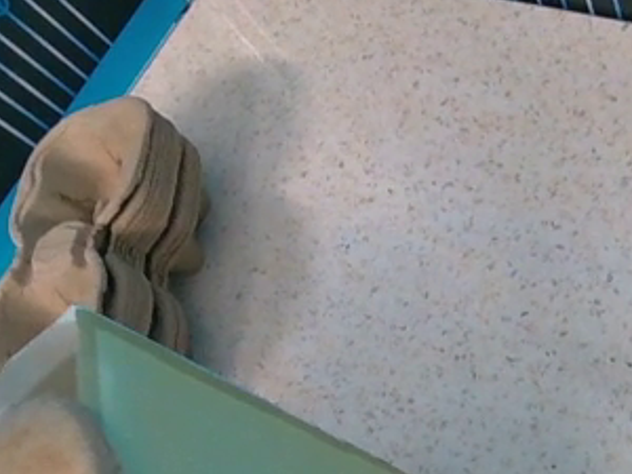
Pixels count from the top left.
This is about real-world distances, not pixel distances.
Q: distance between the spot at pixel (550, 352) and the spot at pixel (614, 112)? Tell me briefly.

Around 0.142m.

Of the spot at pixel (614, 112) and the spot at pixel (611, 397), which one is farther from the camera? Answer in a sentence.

My answer is the spot at pixel (614, 112).

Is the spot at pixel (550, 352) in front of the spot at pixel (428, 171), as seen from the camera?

Yes

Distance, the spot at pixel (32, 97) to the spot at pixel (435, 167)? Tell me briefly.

About 0.383m, straight-line.

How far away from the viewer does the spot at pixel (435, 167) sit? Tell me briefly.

Around 0.492m.

